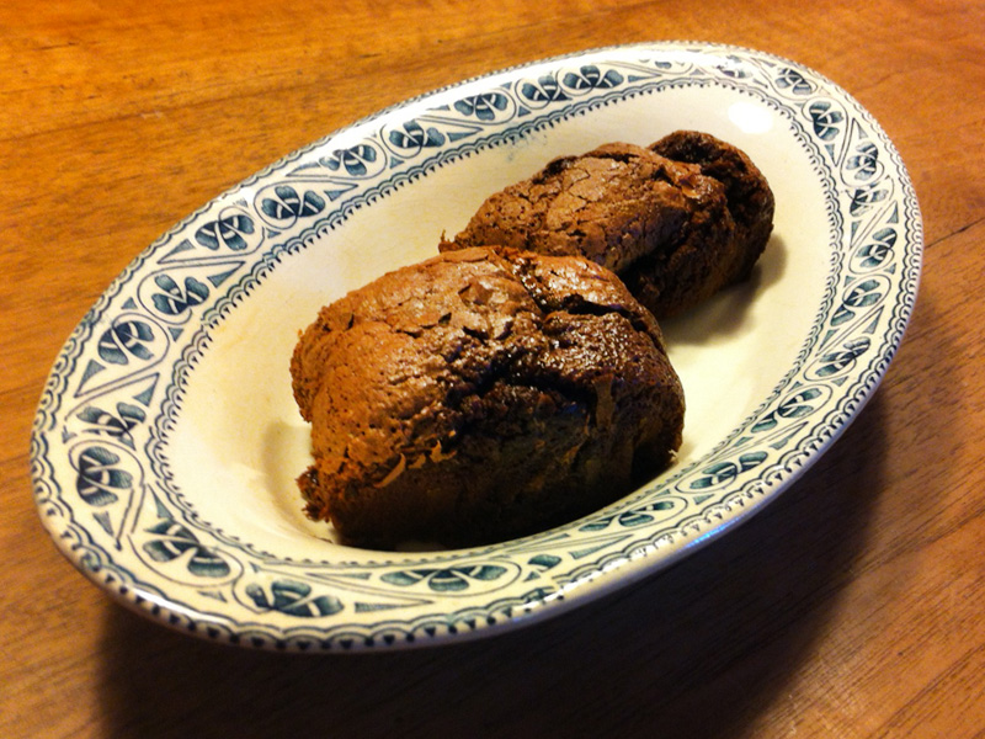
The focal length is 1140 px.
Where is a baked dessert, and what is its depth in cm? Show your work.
Position in the image: (483, 399)
Opposite edges: (313, 429), (667, 366)
Size in pixels = sqrt((667 - 313)^2 + (429 - 366)^2) = 360 px
Real size ≈ 8.5 cm
Depth = focal length * real size / size in pixels = 1140 * 8.5 / 360 = 26.9 cm
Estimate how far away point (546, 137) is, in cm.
37.3
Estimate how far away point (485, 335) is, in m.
0.27
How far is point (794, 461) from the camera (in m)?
0.25
